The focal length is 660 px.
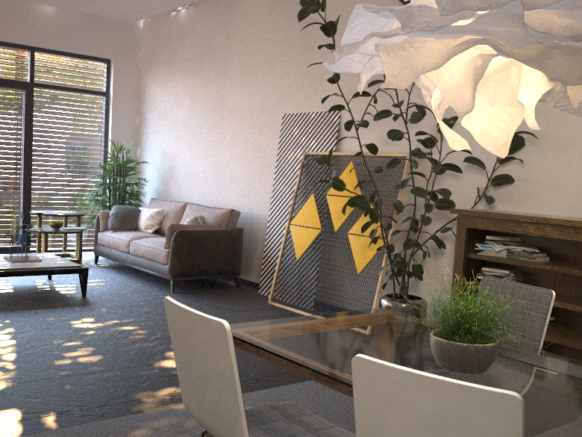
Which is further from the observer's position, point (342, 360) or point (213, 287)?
point (213, 287)

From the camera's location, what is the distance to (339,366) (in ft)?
7.28

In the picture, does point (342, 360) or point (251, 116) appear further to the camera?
point (251, 116)

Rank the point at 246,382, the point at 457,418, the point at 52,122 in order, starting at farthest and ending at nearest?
the point at 52,122 > the point at 246,382 > the point at 457,418

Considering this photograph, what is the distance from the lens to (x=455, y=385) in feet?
4.75

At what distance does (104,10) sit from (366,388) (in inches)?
339

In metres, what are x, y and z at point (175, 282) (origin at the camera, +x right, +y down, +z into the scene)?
(-1.25, 0.70, 7.20)

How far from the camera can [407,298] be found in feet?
18.3

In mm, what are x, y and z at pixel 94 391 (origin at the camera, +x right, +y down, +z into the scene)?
(-1164, 1026, 3910)

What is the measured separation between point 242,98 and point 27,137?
135 inches

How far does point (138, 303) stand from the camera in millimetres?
6496

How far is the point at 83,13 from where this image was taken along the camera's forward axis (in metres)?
9.66

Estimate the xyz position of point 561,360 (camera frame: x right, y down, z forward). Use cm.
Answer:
(102, 54, 246)

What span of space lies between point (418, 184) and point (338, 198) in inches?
35.1

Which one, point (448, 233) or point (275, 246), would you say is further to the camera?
point (275, 246)

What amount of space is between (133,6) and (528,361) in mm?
7759

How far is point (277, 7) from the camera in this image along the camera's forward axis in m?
7.49

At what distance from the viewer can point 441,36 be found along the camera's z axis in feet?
6.44

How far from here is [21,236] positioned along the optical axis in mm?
6797

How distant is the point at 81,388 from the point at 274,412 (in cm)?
193

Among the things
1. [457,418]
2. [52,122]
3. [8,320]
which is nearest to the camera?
[457,418]

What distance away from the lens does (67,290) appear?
6.93 meters

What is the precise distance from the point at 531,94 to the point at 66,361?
11.7 ft
